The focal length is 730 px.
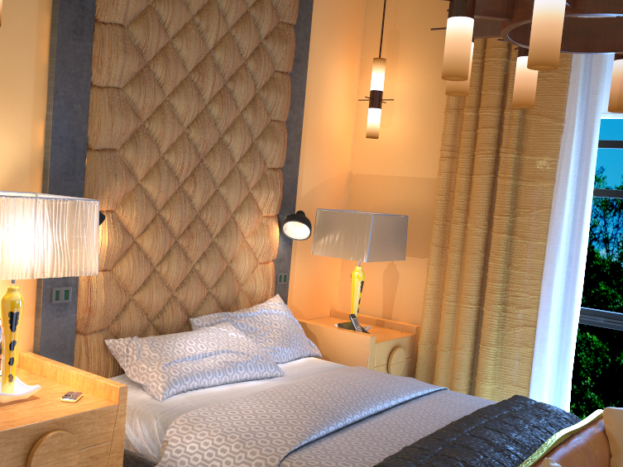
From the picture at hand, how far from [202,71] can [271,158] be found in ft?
2.56

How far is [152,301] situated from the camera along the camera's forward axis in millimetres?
3761

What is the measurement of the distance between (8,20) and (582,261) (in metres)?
3.33

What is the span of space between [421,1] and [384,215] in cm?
156

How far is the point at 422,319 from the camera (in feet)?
15.8

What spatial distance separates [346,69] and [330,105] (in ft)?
1.02

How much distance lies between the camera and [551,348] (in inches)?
174

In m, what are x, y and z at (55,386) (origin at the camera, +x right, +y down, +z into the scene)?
(-1.07, 0.64, 3.00)

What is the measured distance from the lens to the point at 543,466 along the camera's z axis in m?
2.53

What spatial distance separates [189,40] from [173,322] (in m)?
1.49

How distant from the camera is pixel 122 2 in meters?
3.41

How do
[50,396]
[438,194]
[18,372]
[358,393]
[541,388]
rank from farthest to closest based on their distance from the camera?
[438,194], [541,388], [358,393], [18,372], [50,396]

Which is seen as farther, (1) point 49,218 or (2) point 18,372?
(2) point 18,372

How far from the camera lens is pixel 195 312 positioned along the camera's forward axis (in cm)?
408

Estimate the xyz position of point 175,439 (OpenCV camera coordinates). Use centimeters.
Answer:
(-55, 84, 293)

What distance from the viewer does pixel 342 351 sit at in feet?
15.1

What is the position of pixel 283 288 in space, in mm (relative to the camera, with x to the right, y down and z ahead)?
(-184, 356, 4772)

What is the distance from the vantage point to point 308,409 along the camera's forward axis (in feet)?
10.3

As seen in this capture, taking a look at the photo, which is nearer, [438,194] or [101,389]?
[101,389]

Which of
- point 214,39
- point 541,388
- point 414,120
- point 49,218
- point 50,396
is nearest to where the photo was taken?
point 49,218

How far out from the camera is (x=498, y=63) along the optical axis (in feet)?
14.9

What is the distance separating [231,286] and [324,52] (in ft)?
5.80

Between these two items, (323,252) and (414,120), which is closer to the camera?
(323,252)
